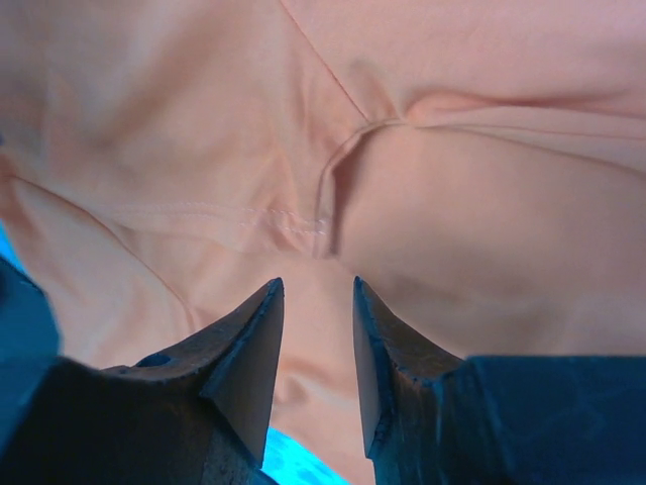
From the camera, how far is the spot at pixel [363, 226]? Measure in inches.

Around 6.4 inches.

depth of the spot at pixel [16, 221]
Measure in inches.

Around 10.7 inches.

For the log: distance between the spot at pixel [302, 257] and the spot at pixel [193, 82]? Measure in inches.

Around 3.5 inches.

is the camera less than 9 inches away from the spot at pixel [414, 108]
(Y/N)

Y.

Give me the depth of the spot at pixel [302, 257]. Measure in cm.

Around 18.3 centimetres.

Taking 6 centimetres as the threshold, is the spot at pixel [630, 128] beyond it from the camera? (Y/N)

Y.

